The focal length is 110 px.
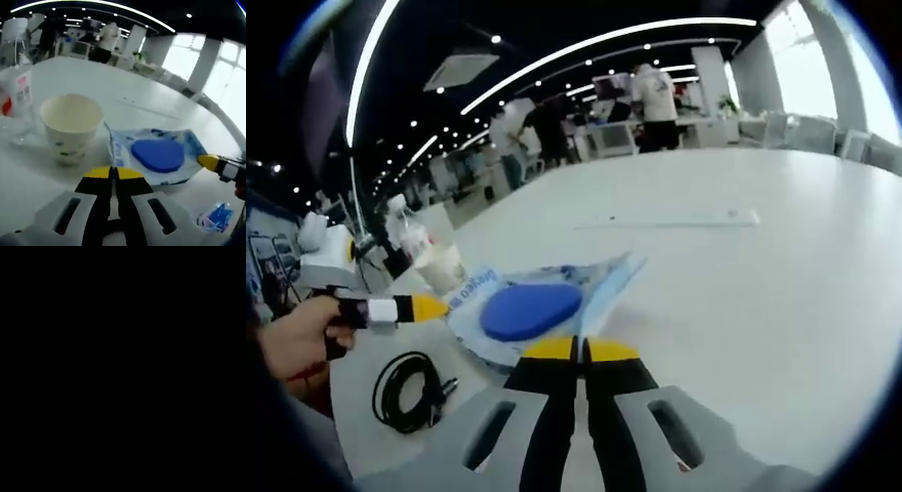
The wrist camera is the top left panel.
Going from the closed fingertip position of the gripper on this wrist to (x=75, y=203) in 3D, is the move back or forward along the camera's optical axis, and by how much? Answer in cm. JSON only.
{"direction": "back", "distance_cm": 7.3}

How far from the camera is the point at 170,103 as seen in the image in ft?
1.832

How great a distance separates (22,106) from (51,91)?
0.204 metres

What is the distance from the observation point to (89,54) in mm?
1986

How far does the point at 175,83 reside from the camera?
80.07 inches

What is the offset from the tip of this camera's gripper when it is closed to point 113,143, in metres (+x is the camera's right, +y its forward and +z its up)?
(0.002, 0.021, 0.020)

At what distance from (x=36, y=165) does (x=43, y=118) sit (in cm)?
8.2

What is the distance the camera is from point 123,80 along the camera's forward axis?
22.12 inches

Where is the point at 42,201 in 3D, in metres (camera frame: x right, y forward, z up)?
(-0.093, 0.076, -0.096)

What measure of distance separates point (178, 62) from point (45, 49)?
4051mm

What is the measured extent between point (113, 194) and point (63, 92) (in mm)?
282

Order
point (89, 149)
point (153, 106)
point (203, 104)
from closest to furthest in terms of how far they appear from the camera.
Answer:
point (89, 149) → point (153, 106) → point (203, 104)

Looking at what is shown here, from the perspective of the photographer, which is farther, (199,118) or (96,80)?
(199,118)

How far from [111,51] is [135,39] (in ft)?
11.381

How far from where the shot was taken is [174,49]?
3.169 m

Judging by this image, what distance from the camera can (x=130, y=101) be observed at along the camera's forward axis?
0.371 metres

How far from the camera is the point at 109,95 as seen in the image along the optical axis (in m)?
0.348

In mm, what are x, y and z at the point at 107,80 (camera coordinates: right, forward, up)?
(-69, 469, 196)

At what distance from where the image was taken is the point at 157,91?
2.087 feet

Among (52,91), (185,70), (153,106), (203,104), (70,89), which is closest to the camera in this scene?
(52,91)

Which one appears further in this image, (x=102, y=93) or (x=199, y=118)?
(x=199, y=118)

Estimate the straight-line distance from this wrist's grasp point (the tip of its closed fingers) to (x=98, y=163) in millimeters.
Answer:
40

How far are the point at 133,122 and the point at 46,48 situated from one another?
2762 mm

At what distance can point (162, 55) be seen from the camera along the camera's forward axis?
389.4 centimetres

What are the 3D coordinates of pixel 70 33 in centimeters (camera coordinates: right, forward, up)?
(-224.4, 326.7, 408.4)

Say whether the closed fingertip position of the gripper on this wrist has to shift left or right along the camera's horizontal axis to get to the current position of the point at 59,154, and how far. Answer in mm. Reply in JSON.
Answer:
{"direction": "left", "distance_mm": 61}

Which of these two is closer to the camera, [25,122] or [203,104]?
[25,122]
